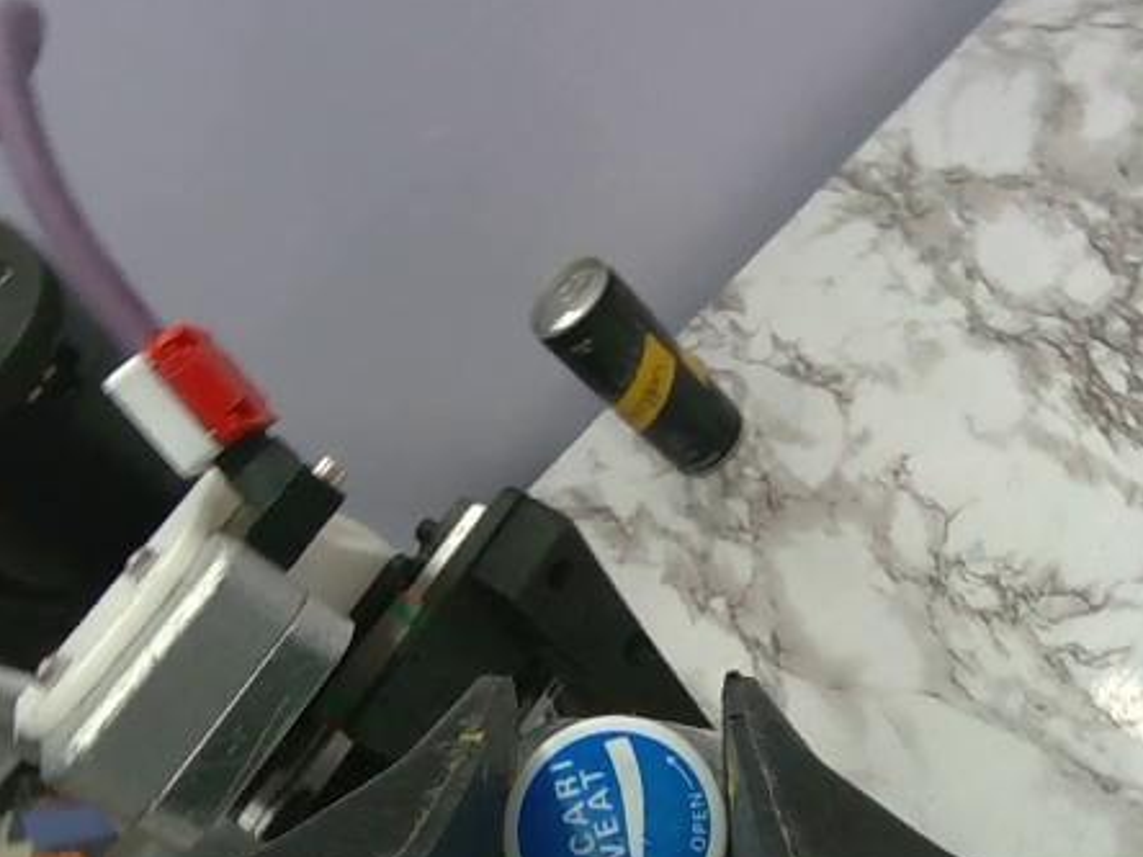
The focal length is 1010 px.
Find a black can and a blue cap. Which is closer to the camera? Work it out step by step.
Black can: at (590, 320), depth: about 53.9 cm
Blue cap: at (613, 806), depth: about 12.7 cm
Compare the depths: 12.7 < 53.9
Closer to the camera: blue cap
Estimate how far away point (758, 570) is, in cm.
57.5
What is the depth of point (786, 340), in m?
0.656
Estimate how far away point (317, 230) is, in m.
0.634
